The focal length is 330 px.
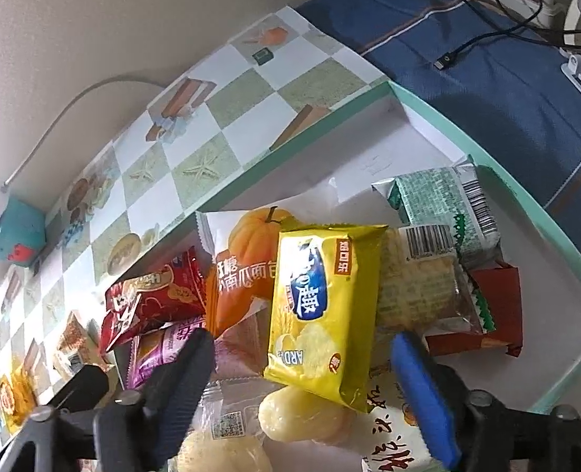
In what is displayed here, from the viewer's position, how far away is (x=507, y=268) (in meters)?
0.14

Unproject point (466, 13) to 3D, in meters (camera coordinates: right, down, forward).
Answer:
(0.196, -0.255, 0.262)

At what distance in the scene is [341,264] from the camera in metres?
0.13

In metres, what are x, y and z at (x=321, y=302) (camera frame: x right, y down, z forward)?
(0.013, 0.029, 0.136)

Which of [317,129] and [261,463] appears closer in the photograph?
[261,463]

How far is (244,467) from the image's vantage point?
14.2cm

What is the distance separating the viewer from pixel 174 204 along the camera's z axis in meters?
0.29

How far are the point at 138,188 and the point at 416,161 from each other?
0.28 m

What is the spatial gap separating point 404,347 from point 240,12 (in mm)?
430

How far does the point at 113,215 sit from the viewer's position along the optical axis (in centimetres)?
33.0

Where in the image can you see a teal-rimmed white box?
[559, 234]

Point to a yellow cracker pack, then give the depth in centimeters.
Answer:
(327, 298), 13.5 centimeters

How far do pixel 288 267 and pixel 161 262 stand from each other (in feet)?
0.47

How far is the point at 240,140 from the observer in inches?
11.43

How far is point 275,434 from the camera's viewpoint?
0.14 meters

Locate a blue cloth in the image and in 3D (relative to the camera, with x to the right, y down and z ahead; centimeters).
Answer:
(506,60), at (20.1, -16.8, 22.2)

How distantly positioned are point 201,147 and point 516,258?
29.0cm

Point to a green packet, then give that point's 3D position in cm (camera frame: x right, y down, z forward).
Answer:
(443, 203), at (8.6, -1.9, 16.9)

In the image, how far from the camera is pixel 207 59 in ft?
1.16

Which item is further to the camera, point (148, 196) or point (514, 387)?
point (148, 196)

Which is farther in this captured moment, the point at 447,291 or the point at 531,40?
the point at 531,40
